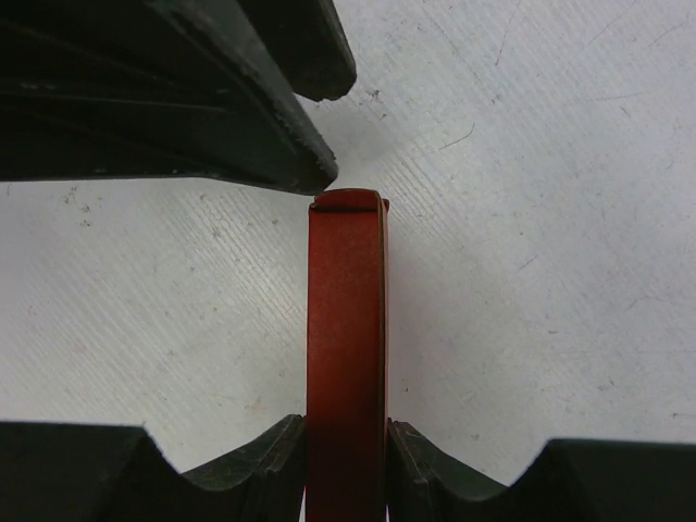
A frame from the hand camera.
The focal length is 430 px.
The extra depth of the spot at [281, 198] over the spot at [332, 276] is 7.2 centimeters.
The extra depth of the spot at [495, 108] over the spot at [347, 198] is 6.5 centimeters.
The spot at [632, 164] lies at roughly 20.0 centimeters from the camera.
